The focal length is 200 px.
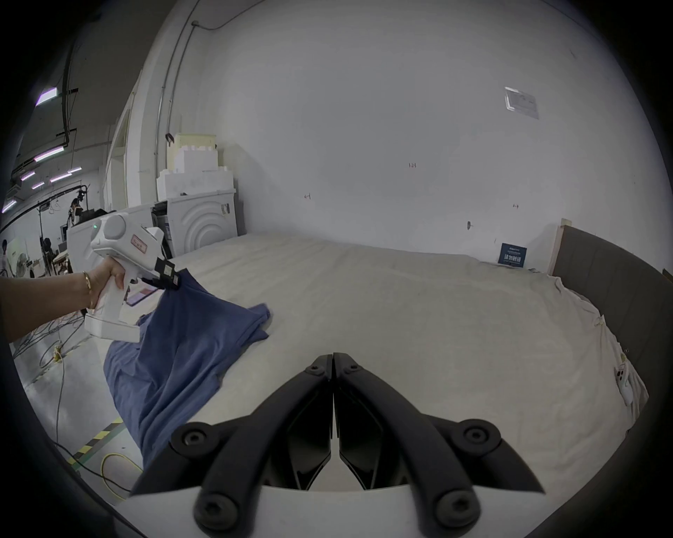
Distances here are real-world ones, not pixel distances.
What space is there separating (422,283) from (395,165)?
0.672 meters

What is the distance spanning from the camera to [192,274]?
65.4 centimetres

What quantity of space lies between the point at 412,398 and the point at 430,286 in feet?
1.360

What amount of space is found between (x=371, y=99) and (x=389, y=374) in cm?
124.1

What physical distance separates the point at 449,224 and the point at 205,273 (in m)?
1.154

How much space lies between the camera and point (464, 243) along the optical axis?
91.4 cm

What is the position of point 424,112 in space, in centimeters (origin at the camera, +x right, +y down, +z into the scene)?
(45.3, -81.4, 75.6)

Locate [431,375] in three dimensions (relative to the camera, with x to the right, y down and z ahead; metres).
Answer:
(0.165, 0.184, 0.291)

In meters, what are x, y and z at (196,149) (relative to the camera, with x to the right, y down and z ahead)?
(-0.907, -0.773, 0.919)

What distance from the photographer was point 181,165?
0.869m

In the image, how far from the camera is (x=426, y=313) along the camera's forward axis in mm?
463

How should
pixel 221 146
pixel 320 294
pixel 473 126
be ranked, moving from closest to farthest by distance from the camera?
pixel 320 294 → pixel 473 126 → pixel 221 146

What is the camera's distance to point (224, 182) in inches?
47.85

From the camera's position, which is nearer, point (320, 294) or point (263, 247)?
point (320, 294)

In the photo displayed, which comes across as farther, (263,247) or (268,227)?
(268,227)

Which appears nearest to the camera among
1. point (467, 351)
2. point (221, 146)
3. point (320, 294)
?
point (467, 351)

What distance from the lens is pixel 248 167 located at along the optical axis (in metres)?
1.297

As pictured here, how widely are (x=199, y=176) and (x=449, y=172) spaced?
1478 millimetres

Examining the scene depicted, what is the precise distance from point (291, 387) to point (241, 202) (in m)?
1.657

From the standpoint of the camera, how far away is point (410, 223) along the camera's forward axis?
39.52 inches

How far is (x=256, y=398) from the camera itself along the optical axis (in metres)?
0.250

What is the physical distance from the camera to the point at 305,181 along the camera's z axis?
116.2 cm

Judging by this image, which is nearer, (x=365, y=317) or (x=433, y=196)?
(x=365, y=317)
